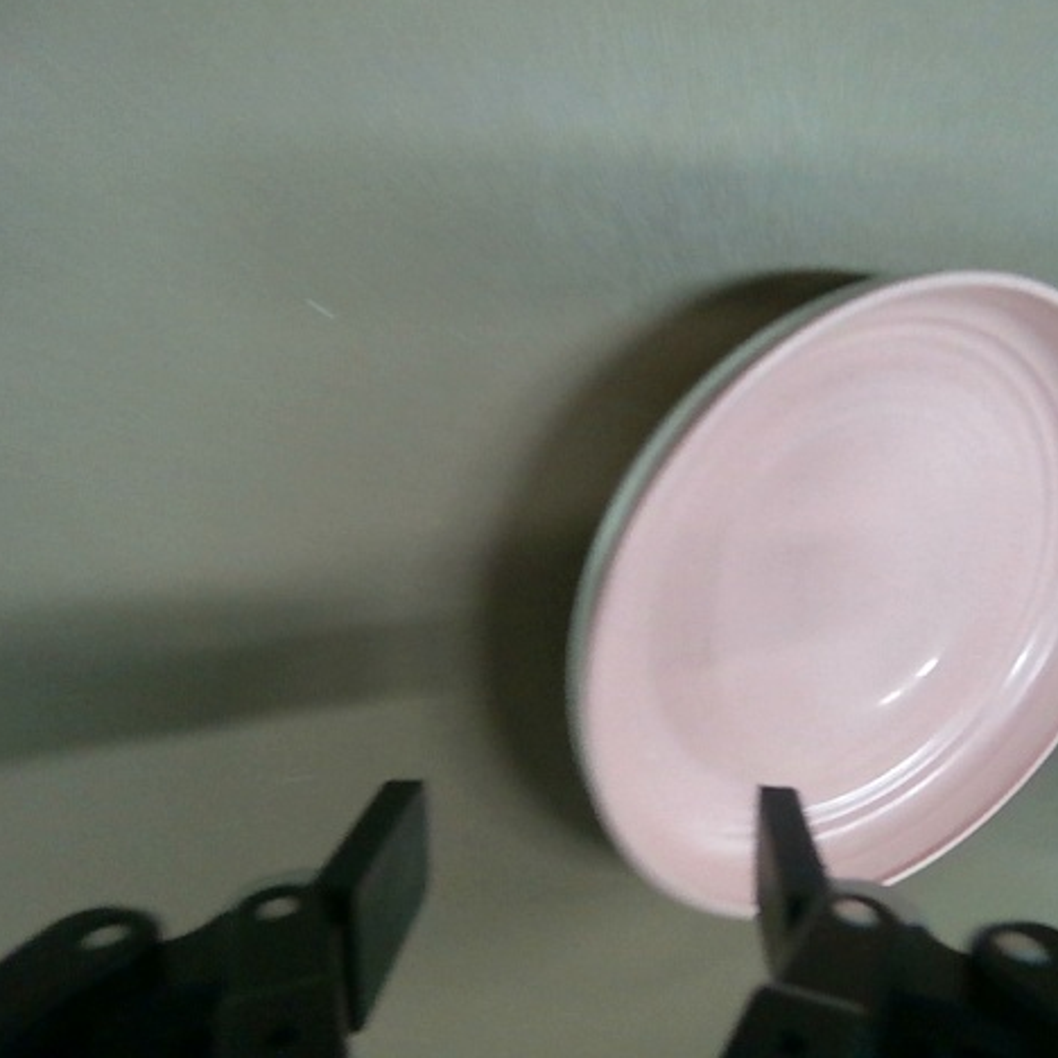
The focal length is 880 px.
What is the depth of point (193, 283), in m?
0.177
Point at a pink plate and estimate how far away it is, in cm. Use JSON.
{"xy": [860, 582], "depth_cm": 26.1}
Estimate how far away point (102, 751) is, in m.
0.201
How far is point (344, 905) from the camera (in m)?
0.124
